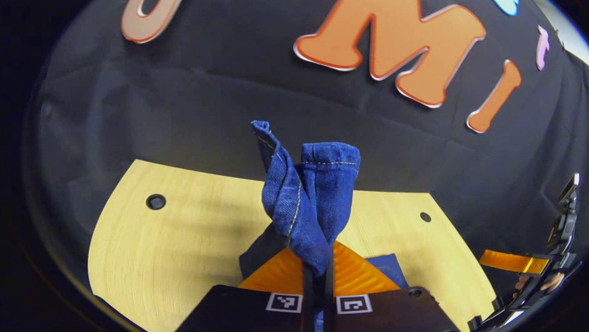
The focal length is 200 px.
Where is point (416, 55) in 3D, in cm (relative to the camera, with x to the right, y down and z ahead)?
(23.2, -24.6, 28.1)

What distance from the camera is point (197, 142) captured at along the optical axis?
49.2 cm

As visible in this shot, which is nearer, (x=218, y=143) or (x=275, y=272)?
(x=275, y=272)

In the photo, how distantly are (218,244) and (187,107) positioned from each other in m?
0.358

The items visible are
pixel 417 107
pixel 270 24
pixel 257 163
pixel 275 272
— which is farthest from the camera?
pixel 257 163

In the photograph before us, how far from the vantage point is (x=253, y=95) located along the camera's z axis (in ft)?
1.266

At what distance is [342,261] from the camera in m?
0.106

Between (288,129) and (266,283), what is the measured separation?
1.325 ft

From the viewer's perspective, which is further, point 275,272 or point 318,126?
point 318,126

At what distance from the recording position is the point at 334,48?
0.294 metres

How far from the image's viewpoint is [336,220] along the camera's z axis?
11.3 cm

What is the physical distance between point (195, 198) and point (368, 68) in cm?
54.6

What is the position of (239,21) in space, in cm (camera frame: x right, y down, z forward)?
(-11.1, -28.7, 25.8)

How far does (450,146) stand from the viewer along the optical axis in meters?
0.490

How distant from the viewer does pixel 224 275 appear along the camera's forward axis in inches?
13.43

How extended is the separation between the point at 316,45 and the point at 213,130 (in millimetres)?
326

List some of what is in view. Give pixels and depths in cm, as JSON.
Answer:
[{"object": "jeans", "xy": [311, 201], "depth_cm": 11.2}, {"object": "counter", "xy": [171, 251], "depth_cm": 34.7}]

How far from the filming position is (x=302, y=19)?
0.824ft
